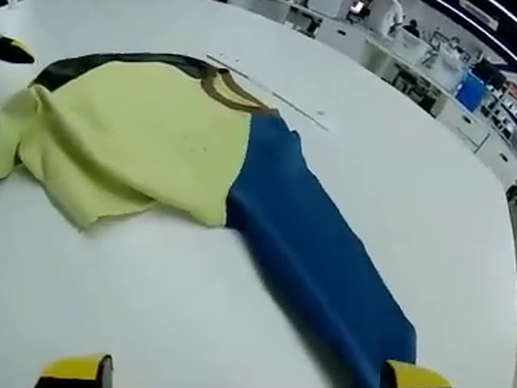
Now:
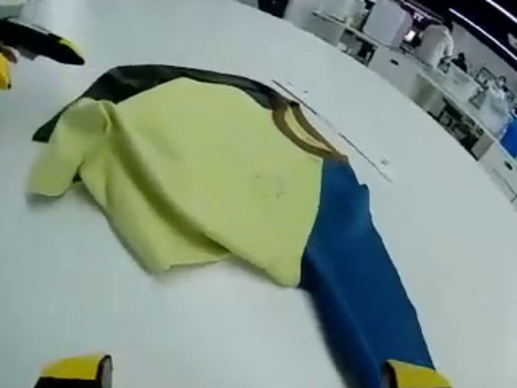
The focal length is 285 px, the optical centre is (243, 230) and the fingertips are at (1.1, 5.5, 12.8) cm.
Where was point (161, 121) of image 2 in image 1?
[92, 100]
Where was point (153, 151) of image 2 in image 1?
[84, 125]
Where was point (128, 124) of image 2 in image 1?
[61, 105]
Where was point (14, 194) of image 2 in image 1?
out of view
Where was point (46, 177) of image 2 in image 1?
out of view
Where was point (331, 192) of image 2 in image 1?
[258, 140]
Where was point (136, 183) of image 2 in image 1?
[68, 154]
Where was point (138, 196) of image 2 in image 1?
[70, 164]
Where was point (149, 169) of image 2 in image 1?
[80, 141]
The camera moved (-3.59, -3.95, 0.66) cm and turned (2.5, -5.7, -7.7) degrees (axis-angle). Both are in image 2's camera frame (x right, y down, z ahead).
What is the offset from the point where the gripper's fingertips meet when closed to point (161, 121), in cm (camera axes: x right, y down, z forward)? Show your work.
Same point in image 1: (92, 100)
Lens distortion: too large to triangulate
Depth ≈ 29.1 cm
Right of the camera ≈ -9.0 cm
Down from the camera ≈ -12.2 cm
Offset = (right, down, depth) - fingertips = (-9.0, -12.2, 29.1) - (1.1, 5.5, 12.8) = (-10.1, -17.7, 16.3) cm
If I closed now, would that point be between the fingertips? no
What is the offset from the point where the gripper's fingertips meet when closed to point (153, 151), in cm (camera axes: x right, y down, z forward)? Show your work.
Same point in image 1: (84, 125)
Lens distortion: too large to triangulate
Depth ≈ 25.9 cm
Right of the camera ≈ -8.7 cm
Down from the camera ≈ -7.7 cm
Offset = (right, down, depth) - fingertips = (-8.7, -7.7, 25.9) - (1.1, 5.5, 12.8) = (-9.8, -13.2, 13.1) cm
If I closed now, would that point be between the fingertips? no
